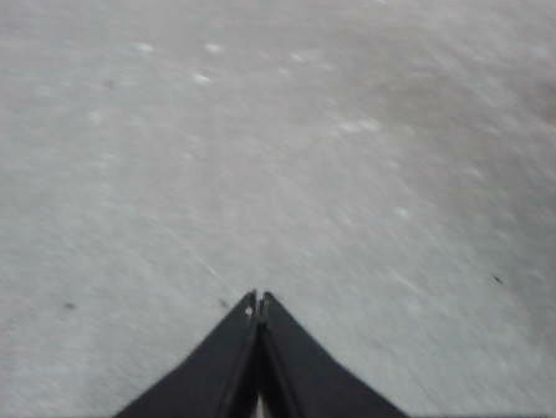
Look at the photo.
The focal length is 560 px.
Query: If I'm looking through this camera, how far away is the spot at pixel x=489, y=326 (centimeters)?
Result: Close to 28.0 cm.
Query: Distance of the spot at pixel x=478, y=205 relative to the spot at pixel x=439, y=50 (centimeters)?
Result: roughly 26.7 cm
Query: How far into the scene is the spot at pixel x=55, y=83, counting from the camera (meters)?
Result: It's roughly 0.455 m from the lens.
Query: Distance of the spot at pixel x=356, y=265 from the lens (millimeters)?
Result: Around 307 mm.
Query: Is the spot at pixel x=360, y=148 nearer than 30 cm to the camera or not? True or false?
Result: False
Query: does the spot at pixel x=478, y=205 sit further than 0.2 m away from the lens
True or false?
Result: True
